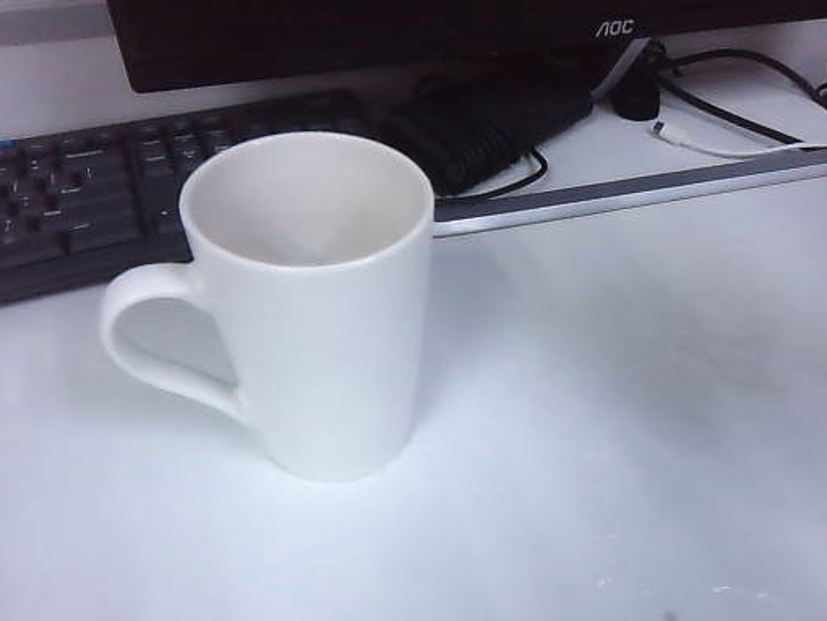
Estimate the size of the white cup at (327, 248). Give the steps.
Actual size ≈ 12.6 cm
Edge pixels: (227, 413), (388, 149)
Apparent size = √((388 − 227)² + (413 − 149)²) = 309 px
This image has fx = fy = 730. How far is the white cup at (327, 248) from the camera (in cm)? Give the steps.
Depth = focal length × actual size ÷ apparent size = 730 × 12.6 ÷ 309 = 29.8 cm
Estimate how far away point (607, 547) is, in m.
0.309
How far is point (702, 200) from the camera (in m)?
0.487
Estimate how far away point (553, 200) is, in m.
0.464
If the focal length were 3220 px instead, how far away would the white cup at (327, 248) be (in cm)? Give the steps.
Depth = focal length × actual size ÷ apparent size = 3220 × 12.6 ÷ 309 = 131.3 cm
